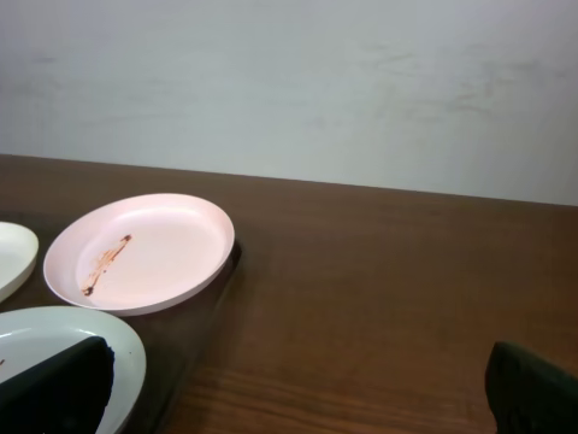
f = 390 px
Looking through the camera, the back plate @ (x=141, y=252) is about 17.1 in away.
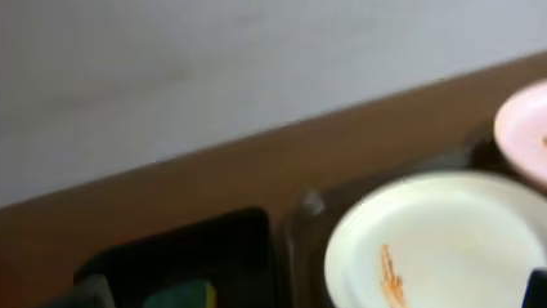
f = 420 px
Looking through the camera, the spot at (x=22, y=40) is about 22.9 in away.
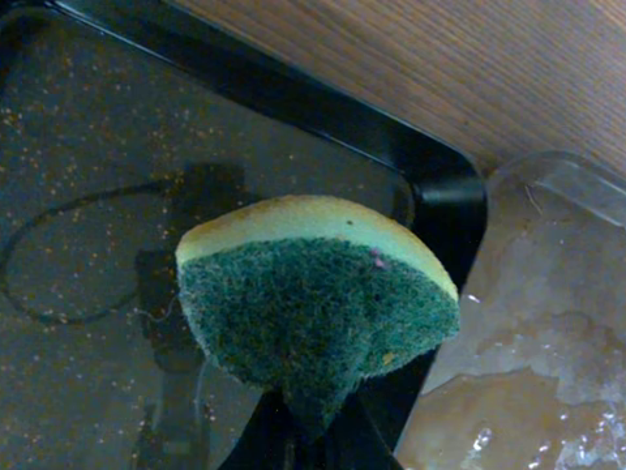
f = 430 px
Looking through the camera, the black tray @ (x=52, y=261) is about 6.0 in away.
